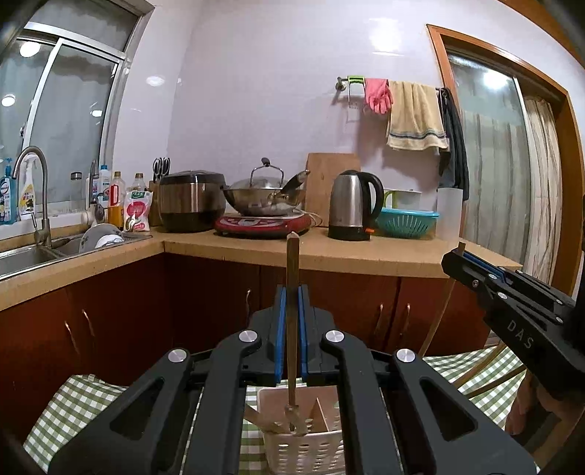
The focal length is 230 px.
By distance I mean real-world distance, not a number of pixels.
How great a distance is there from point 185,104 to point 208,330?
53.87 inches

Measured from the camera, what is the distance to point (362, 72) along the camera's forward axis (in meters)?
0.91

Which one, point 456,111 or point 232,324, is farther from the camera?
point 456,111

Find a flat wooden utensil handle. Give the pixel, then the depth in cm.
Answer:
(292, 278), 10.7 cm

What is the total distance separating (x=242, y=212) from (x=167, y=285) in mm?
379

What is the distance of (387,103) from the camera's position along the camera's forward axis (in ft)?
2.71

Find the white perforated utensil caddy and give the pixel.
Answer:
[303, 451]

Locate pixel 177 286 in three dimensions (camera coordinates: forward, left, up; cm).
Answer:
(68.8, 38.9, -16.7)

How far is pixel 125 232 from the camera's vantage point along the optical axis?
2.431 feet

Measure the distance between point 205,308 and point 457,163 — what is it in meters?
1.19

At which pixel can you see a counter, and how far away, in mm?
(365, 253), 574 mm

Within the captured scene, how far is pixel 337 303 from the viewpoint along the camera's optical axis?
1.828 feet

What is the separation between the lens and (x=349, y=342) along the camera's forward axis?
73mm

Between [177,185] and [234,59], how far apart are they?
3.214 ft

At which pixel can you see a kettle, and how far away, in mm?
[353,205], 710 mm

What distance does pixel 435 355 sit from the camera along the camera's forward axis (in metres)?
0.51

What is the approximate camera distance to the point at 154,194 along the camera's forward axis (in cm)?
90.3

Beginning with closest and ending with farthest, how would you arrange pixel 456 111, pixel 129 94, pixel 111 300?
pixel 111 300
pixel 456 111
pixel 129 94

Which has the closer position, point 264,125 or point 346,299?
point 346,299

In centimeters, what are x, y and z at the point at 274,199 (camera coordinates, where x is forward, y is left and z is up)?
(74.9, 6.0, 12.8)

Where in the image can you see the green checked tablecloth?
(71, 411)

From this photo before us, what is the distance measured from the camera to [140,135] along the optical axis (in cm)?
102.4
